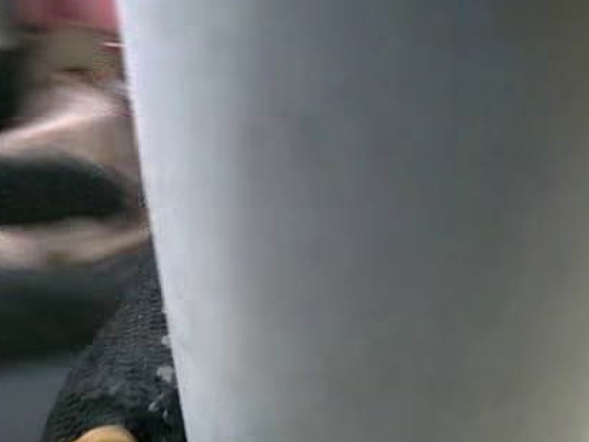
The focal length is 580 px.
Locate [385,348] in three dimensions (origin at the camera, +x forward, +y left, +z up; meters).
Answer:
(0.049, -0.007, -0.010)

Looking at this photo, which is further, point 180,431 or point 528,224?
point 180,431

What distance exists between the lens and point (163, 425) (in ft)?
0.208

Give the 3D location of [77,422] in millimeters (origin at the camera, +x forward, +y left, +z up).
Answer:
(63, 23, -21)

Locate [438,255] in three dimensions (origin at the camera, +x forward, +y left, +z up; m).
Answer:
(0.043, -0.010, -0.002)

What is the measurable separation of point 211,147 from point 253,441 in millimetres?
32

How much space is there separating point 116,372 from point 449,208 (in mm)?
43

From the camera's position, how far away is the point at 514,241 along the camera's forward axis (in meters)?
0.042

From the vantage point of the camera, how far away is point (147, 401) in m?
0.064

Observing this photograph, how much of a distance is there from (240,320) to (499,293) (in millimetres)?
22

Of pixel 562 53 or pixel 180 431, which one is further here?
pixel 180 431

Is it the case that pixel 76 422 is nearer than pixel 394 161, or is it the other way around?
pixel 394 161

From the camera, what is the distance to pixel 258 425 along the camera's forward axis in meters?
0.059

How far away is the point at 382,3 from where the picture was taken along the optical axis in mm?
35

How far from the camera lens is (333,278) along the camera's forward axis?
0.046 m

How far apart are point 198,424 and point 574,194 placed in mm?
45

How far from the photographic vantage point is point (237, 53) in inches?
1.54

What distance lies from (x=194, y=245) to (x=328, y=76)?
2.1cm

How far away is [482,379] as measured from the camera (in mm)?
50

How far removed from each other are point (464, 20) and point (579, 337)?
0.093 feet

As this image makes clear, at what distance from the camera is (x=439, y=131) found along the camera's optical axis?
0.038m
